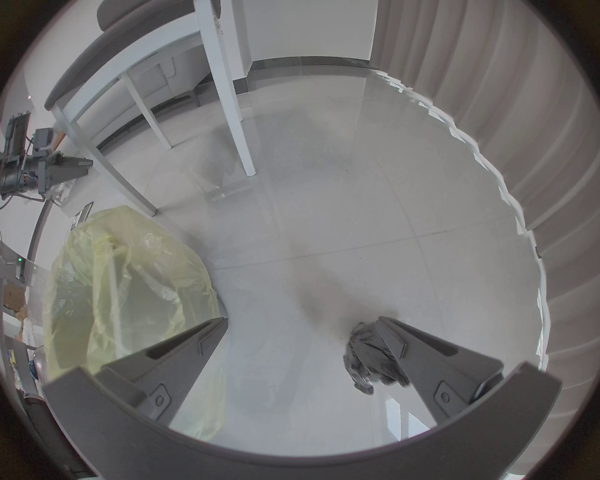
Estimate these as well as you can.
Let me know the depth of the spot at x=280, y=126. A rough figure will do. Tell me briefly. Answer: Approximately 21in.
Less than 8in from the camera: is that where the spot at x=340, y=165 is? Answer: No.
Relative to the camera, is the spot at x=272, y=157 farther off than the spot at x=424, y=201? Answer: Yes.
I want to know how far the spot at x=247, y=290 is from the camera. A rough figure will do. Tell me briefly. Answer: 12in from the camera.
I'm checking: the spot at x=236, y=361 further than 5in from the camera? Answer: Yes.
Depth to the spot at x=264, y=360, please. A rough figure will do. Answer in a sentence. Answer: It's about 10in away.
Using depth, how far is the spot at x=280, y=126 from the spot at x=236, y=361? A rough figure will do. Tell me briefly. Answer: Roughly 28in.
dist the spot at x=340, y=165 to the spot at x=264, y=360? A rough figure will do. Answer in a sentence. Answer: That's roughly 20in.
